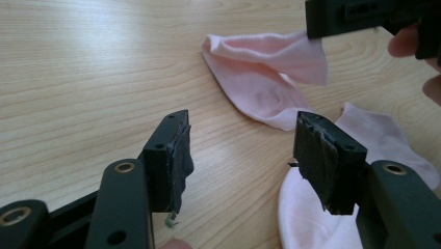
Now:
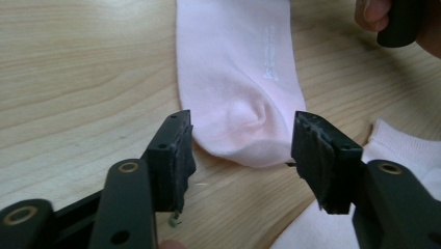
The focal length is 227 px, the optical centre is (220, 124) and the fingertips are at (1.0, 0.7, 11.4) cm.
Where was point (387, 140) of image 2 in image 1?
[354, 115]
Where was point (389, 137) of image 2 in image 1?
[355, 114]
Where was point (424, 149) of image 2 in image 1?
[378, 121]
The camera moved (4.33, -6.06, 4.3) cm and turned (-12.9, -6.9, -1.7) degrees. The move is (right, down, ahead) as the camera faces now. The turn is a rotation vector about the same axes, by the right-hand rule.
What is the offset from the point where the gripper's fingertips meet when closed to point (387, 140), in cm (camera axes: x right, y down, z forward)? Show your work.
Same point in image 1: (354, 115)
Lens distortion: small
Without the rotation = (354, 115) rotated by (12.9, 6.9, 1.7) degrees = (401, 64)
Disparity in y = 64 - 140 = -76 px
Pixels from centre = 64 - 124 = -60 px
Depth = (focal length * move down - pixels from centre * move ahead) / disparity = (227 * (-6.06) - (-60) * 4.3) / (-76) = (-1375.62 - (-258)) / (-76) = -1117.62 / (-76) = 14.7 cm
Right of the camera = (x - centre x) * depth / focal length = (387 - 220) * 14.7 / 227 = 10.8 cm
Down from the camera = (y - centre y) * depth / focal length = (140 - 124) * 14.7 / 227 = 1.0 cm
Offset = (right, down, depth) - fingertips = (10.8, 1.0, 14.7) - (1.0, 0.7, 11.4) = (9.8, 0.3, 3.3) cm
If I closed now, would that point be between the fingertips? no
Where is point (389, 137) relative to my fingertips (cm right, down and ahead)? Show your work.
Same point in image 1: (355, 114)
Lens distortion: small
Without the rotation = (355, 114) rotated by (12.9, 6.9, 1.7) degrees = (402, 63)
Disparity in y = 63 - 137 = -74 px
Pixels from centre = 63 - 124 = -61 px
Depth = (focal length * move down - pixels from centre * move ahead) / disparity = (227 * (-6.06) - (-61) * 4.3) / (-74) = (-1375.62 - (-262.3)) / (-74) = -1113.32 / (-74) = 15.0 cm
Right of the camera ~ 11.3 cm
Down from the camera ~ 0.9 cm
Offset = (right, down, depth) - fingertips = (11.3, 0.9, 15.0) - (1.0, 0.7, 11.4) = (10.3, 0.2, 3.6) cm
If I closed now, would that point be between the fingertips? no
